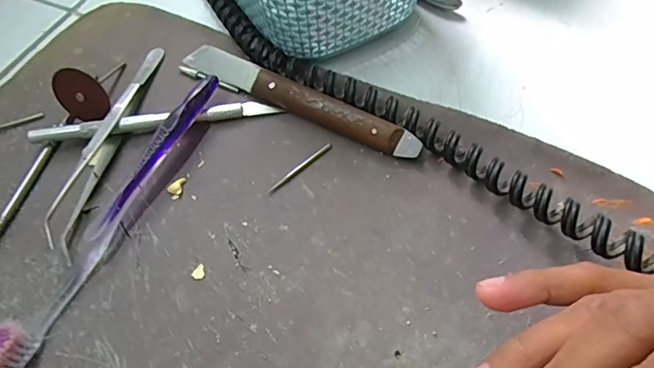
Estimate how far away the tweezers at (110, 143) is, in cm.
25.6
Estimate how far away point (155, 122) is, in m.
0.259
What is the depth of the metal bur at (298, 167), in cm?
25.1
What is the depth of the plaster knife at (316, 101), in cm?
26.5
